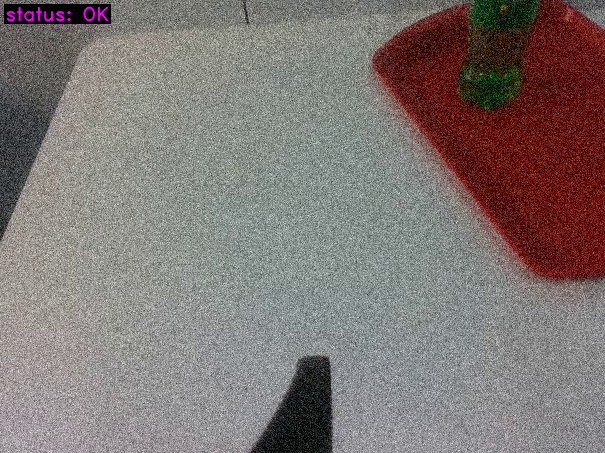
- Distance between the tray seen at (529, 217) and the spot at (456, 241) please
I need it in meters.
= 0.069
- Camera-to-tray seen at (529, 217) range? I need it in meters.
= 0.502
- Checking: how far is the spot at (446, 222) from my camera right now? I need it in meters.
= 0.507
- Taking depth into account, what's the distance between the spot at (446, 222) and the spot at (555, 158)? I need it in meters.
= 0.131
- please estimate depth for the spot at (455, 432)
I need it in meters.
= 0.390
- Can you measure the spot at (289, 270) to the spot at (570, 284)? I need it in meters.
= 0.223
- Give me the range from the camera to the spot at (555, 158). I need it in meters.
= 0.546
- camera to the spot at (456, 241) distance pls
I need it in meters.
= 0.492
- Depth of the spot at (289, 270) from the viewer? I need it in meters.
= 0.488
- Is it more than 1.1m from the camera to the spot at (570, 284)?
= nope
